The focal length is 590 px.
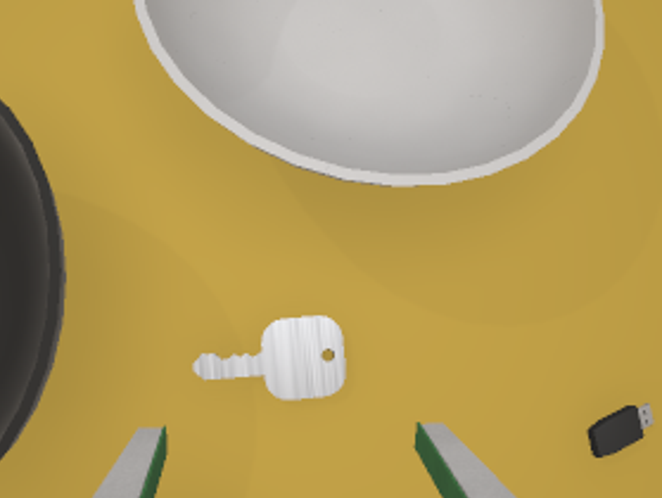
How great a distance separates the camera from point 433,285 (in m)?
0.19

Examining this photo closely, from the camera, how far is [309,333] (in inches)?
7.08

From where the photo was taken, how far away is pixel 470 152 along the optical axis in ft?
0.57

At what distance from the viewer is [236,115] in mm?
165

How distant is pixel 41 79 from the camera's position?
7.45 inches

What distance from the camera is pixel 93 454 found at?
0.550ft

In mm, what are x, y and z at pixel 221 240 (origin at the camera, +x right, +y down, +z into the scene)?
(-35, -3, 186)

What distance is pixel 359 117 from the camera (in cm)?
19.4

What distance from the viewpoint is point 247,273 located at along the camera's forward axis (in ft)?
0.61
